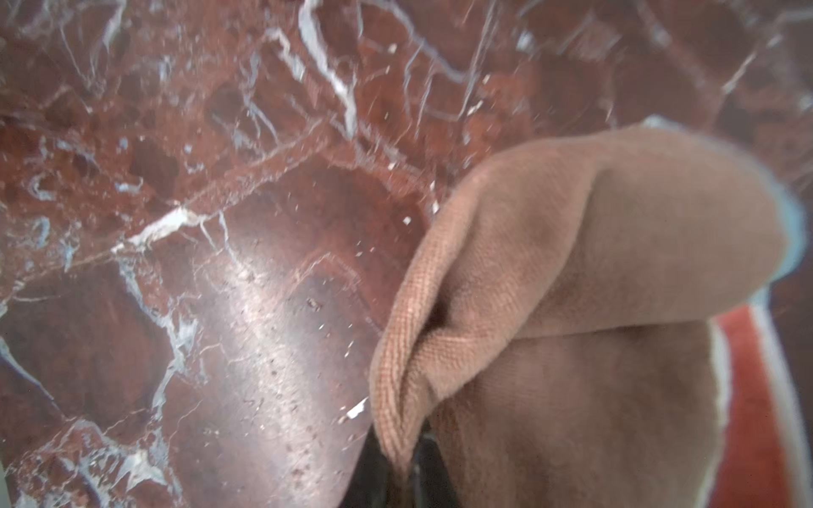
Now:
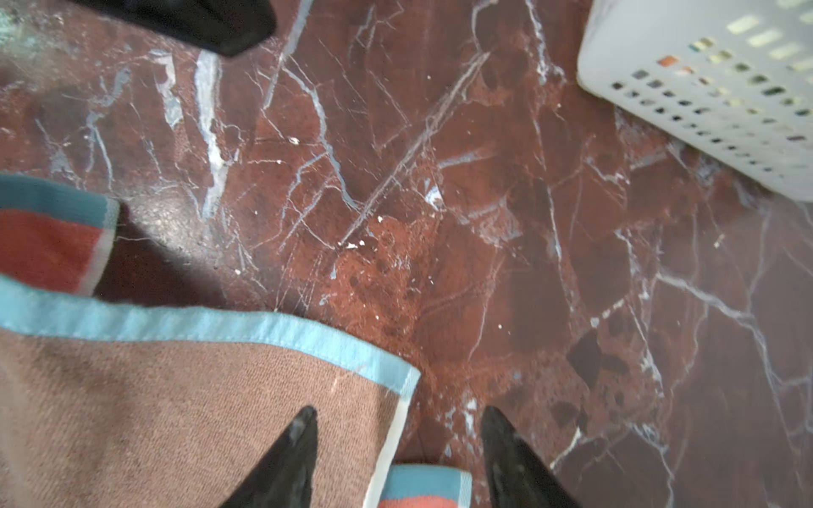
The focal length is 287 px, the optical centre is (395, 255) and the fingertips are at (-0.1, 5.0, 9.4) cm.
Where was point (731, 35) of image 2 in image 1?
out of view
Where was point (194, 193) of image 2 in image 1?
[335, 121]
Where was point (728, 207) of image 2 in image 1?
out of view
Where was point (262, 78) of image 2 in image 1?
[349, 14]
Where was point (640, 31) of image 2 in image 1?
out of view
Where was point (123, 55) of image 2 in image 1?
[248, 45]
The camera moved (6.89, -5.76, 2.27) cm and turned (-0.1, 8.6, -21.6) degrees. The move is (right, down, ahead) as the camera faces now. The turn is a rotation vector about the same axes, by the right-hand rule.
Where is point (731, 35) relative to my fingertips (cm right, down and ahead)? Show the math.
Same point in image 1: out of view, so can't triangulate
Depth: about 11.2 cm
Right of the camera: about 13.1 cm
Down from the camera: about -8.1 cm
Offset = (right, down, depth) - fingertips = (13.1, -8.1, 11.2) - (-0.1, 5.0, 9.4) = (13.2, -13.1, 1.8) cm
Would closing now pinch that exact spot? no
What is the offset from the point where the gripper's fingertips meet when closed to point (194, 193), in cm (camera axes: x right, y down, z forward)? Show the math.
Same point in image 1: (335, 121)
Lens distortion: small
With the camera's turn undone = (335, 121) rotated by (0.1, -8.6, 21.6) degrees = (346, 95)
Shift in x = 346 - 194 = 152 px
Pixels from centre = 346 - 395 = -49 px
Depth = (focal length * move right - pixels from centre * move ahead) / shift = (287 * 6.89 - (-49) * 2.27) / 152 = (1977.43 - (-111.23)) / 152 = 2088.66 / 152 = 13.7 cm
Right of the camera: about -9.6 cm
Down from the camera: about -2.8 cm
Offset = (right, down, depth) - fingertips = (-9.6, -2.8, 13.7) - (-0.1, 5.0, 9.4) = (-9.5, -7.8, 4.3) cm
Would closing now pinch that exact spot? no
